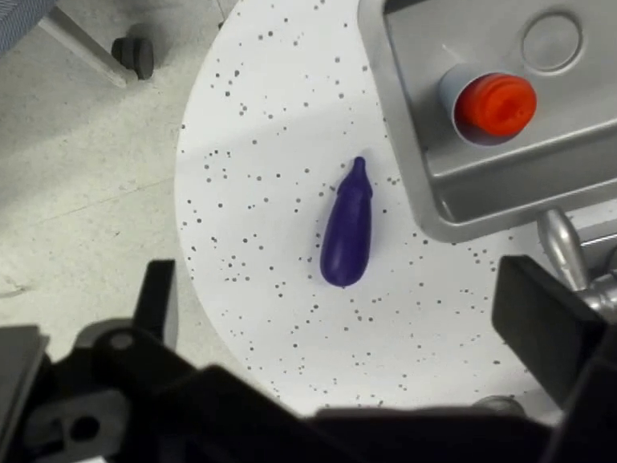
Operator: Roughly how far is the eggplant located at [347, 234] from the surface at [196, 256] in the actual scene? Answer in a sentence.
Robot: The 3D distance between the eggplant located at [347, 234] and the surface at [196, 256] comes to 11.9 centimetres.
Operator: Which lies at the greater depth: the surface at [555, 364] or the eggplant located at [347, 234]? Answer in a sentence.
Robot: Seen from the camera, of the surface at [555, 364] and the eggplant located at [347, 234] the further one is the eggplant located at [347, 234].
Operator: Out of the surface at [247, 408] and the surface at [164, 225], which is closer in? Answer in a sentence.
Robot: Between the surface at [164, 225] and the surface at [247, 408], the nearer to the camera turns out to be the surface at [247, 408].
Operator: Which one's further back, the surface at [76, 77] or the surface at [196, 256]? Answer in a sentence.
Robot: In this photo, of the surface at [76, 77] and the surface at [196, 256], the more distant one is the surface at [76, 77].
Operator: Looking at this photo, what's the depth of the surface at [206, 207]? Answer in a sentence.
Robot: The camera sees the surface at [206, 207] at a depth of 41.2 centimetres.
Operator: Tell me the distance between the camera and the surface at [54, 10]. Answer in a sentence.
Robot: In this image, the depth of the surface at [54, 10] is roughly 71.2 centimetres.
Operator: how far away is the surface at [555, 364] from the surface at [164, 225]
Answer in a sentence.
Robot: Measured point to point, the surface at [164, 225] and the surface at [555, 364] are 88.7 centimetres apart.
